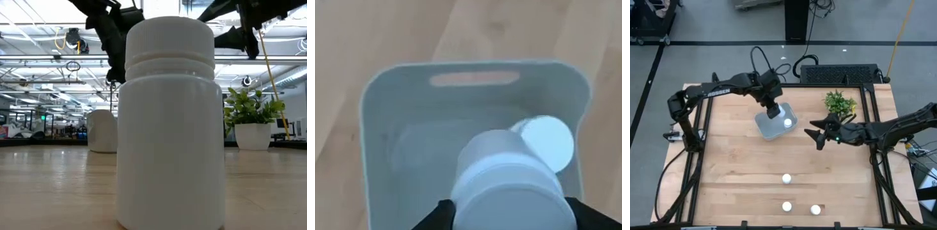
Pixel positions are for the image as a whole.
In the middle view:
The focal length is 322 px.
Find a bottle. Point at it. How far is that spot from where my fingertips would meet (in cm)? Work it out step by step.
Where the fingertips would meet: at (505, 210), depth ~ 11.0 cm
Bottle: at (545, 141), depth ~ 19.1 cm
Forward = object depth - fingertip depth = 19.1 - 11.0 = 8.1 cm
Right of the fingertips ~ 3.1 cm
Down from the fingertips ~ -2.7 cm
Straight-line distance = sqrt(forward**2 + right**2 + down**2) = sqrt(8.1**2 + 3.1**2 + (-2.7)**2) = 9.1 cm
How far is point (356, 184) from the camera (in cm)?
23.4
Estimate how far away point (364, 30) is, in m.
0.25
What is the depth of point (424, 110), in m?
0.24
